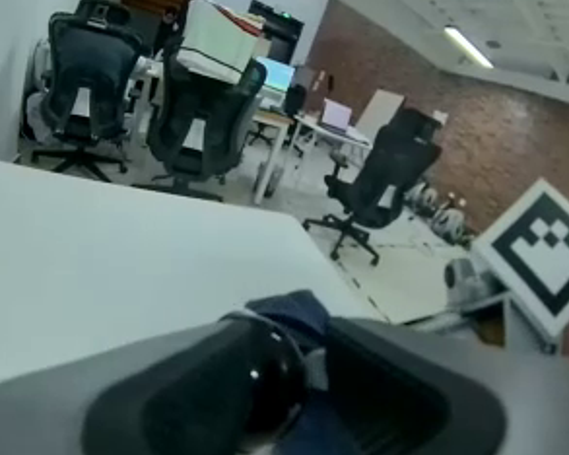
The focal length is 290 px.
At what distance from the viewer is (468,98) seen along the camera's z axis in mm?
4155

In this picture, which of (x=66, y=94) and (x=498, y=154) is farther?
(x=498, y=154)

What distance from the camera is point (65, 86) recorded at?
121.5cm

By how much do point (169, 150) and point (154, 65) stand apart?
0.999 m

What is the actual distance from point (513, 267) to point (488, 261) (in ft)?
0.046

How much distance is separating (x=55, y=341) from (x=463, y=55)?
5.886m

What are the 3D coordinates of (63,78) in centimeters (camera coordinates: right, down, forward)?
(-118.5, -74.9, 118.6)

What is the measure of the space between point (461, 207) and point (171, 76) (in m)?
4.558

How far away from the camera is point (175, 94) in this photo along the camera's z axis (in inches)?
51.10

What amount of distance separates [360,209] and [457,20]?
11.604 ft

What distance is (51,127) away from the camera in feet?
4.114

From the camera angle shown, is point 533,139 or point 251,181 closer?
point 251,181

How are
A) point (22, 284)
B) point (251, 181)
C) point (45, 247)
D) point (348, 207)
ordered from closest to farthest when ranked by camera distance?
point (22, 284) → point (45, 247) → point (348, 207) → point (251, 181)

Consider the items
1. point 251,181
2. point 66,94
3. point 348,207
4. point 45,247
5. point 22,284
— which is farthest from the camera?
point 251,181

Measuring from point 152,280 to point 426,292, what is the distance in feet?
7.323

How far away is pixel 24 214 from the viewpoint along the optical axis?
25.8cm

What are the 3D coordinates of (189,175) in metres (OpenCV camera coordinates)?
(-0.503, -0.264, 1.476)

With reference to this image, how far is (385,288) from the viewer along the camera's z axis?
6.368ft

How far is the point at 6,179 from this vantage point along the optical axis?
11.10 inches

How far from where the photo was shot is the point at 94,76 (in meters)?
1.260

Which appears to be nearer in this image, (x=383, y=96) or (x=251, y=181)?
(x=251, y=181)

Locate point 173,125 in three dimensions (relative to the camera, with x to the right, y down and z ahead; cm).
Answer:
(-57.3, -51.5, 137.7)

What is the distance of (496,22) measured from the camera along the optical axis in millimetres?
2616
